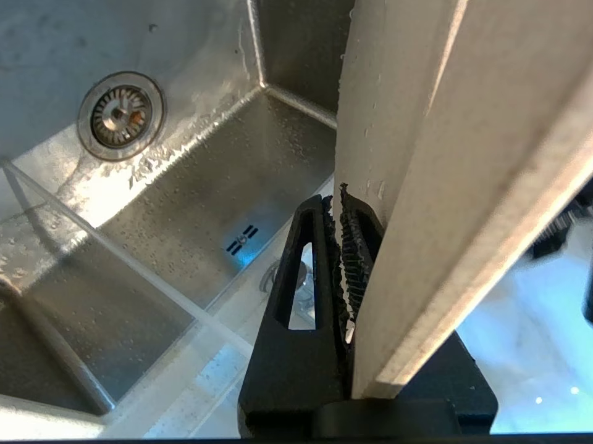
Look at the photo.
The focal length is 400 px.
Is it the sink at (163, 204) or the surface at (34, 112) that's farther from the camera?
The sink at (163, 204).
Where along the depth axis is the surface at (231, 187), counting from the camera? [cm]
Looks like 57.7 cm.
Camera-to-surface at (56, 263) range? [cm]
Roughly 51.7 cm.
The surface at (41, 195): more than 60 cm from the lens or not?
no
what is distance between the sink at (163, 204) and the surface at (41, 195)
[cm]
That's roughly 14.9 cm.
